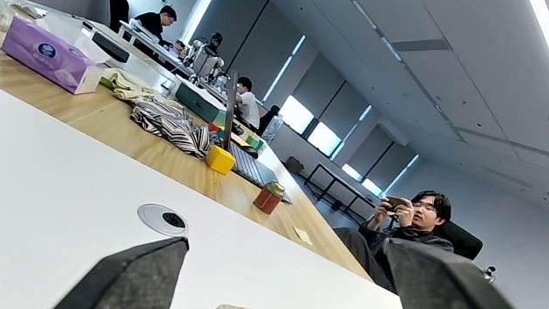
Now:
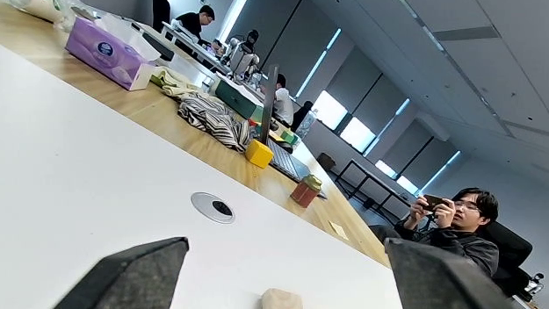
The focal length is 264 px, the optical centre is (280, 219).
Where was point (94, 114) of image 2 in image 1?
[27, 121]
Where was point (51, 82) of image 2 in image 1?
out of view
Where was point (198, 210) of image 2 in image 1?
[146, 223]
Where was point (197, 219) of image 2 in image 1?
[143, 234]
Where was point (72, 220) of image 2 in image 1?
out of view
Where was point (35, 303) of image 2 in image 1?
out of view
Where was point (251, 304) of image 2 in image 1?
out of view
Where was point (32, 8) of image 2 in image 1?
out of view
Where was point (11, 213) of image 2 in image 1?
out of view
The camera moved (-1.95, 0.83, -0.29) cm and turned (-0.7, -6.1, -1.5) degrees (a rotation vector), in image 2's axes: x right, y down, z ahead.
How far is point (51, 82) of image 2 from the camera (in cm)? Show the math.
Match in image 1: out of view, so can't triangulate
Depth ≈ 32.2 cm
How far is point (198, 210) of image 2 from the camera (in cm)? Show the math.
Match in image 1: (146, 223)
Lens distortion: small
Corrected for the turn = (146, 223) rotated by (0.7, 6.1, 1.5) degrees = (180, 217)
Disparity in x = 180 − 198 = -18 px
Pixels from centre = 180 − 280 = -100 px
Depth = (focal length × move right − pixels from centre × move ahead) / disparity = (264 × (-1.95) − (-100) × (-0.29)) / (-18) = (-514.8 − 29) / (-18) = -543.8 / (-18) = 30.2 cm
